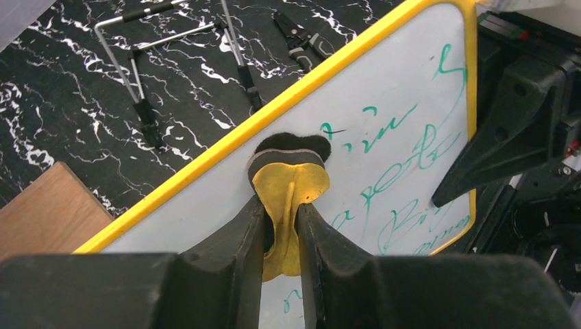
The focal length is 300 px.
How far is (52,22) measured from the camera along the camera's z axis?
472 millimetres

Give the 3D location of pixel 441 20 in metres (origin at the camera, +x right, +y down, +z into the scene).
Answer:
(0.068, -0.064, 0.127)

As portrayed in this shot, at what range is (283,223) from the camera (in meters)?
0.134

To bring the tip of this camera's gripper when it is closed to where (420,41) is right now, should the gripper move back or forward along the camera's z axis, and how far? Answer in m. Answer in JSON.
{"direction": "back", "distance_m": 0.018}

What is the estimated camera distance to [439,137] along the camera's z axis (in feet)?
0.603

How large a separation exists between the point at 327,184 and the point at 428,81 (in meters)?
0.077

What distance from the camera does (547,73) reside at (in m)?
0.141

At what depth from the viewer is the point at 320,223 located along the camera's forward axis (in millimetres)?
104

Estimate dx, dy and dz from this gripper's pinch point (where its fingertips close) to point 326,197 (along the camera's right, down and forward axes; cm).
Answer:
(2.7, 0.0, 3.0)

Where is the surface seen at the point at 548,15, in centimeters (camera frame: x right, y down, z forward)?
(12.8, -7.4, 14.2)

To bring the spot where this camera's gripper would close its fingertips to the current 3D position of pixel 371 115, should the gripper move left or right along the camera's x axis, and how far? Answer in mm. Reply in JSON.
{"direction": "right", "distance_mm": 46}

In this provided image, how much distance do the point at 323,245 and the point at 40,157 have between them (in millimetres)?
491

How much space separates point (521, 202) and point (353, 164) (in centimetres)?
35.4

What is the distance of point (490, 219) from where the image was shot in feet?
1.295

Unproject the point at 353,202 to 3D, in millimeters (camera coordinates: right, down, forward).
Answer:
(45, 23, 195)

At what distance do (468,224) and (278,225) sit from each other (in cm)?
24.4

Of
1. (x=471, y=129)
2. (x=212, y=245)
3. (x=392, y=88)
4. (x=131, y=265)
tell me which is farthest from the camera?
(x=471, y=129)

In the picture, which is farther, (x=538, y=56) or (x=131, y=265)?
(x=538, y=56)

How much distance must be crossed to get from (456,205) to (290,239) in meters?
0.186

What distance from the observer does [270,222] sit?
132mm

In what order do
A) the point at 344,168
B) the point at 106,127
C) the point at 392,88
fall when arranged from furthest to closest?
1. the point at 106,127
2. the point at 344,168
3. the point at 392,88

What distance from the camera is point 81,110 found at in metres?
0.434

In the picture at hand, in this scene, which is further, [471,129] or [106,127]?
[106,127]

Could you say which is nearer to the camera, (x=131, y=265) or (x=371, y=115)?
(x=131, y=265)

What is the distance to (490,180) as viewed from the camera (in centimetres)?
21.8

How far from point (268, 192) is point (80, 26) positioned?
0.528 meters

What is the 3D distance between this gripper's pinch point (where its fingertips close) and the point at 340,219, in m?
0.068
